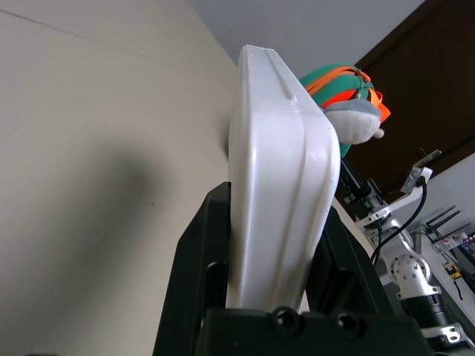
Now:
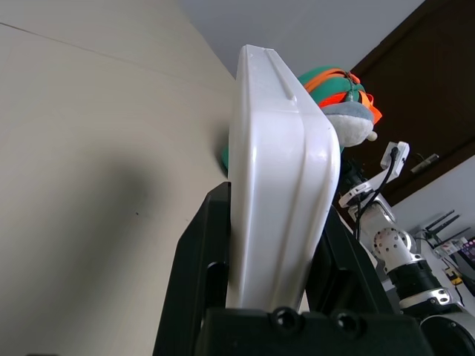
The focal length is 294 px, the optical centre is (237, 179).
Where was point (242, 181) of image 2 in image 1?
on the gripper
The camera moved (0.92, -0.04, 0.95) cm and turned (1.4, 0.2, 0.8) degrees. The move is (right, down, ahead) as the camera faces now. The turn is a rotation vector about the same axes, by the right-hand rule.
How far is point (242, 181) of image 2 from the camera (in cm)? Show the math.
Match in image 1: it moves with the camera, so can't triangulate
Estimated depth ≈ 8.1 cm
